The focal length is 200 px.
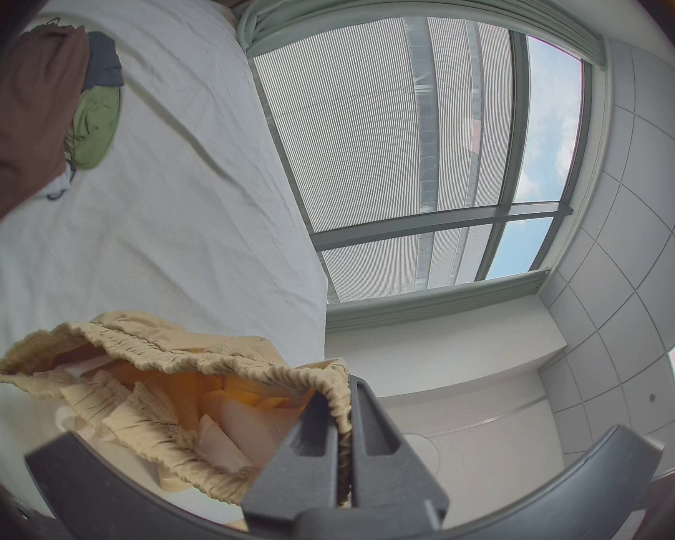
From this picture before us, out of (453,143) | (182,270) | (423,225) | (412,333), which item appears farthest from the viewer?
(412,333)

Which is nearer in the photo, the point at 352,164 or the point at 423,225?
the point at 352,164

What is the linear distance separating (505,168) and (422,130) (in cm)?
78.6

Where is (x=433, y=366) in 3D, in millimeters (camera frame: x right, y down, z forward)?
(959, 960, 1739)

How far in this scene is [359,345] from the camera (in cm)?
207.1

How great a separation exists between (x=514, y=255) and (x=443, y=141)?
5.022 ft

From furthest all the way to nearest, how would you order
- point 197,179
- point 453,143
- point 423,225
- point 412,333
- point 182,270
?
point 412,333, point 423,225, point 453,143, point 197,179, point 182,270

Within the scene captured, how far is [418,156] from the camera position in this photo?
45.78 inches

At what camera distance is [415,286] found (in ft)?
6.291

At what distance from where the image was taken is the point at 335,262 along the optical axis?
167.7 centimetres

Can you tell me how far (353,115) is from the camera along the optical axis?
99.0 centimetres

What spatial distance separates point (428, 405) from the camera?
1988 millimetres

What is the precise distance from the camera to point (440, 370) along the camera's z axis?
66.92 inches

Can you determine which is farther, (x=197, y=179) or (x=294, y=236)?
(x=294, y=236)

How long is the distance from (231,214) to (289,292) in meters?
0.455

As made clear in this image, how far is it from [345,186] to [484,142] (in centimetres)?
105.5

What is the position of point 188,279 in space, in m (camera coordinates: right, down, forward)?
(-0.319, 0.018, 0.365)

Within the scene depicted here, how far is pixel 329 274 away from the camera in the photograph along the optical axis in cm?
176.0

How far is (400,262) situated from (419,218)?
412 millimetres

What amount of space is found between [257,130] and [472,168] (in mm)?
1430

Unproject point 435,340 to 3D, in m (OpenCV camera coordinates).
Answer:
(1.042, 0.745, 1.909)

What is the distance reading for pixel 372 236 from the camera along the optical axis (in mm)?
1477

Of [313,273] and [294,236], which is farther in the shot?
[313,273]
